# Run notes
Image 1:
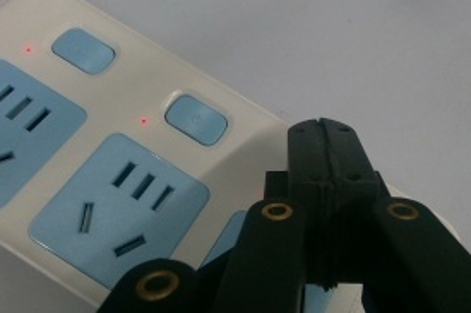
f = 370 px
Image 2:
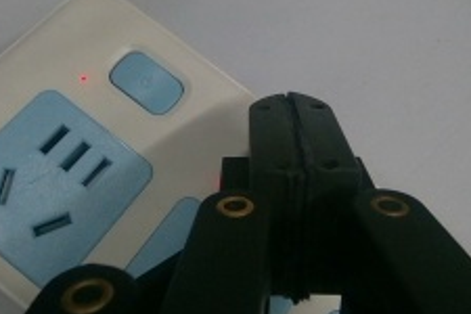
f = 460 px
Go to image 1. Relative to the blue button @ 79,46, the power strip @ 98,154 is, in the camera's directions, 12 mm to the right, 33 mm down and 12 mm back.
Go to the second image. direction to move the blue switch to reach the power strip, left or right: left
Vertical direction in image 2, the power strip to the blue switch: up.
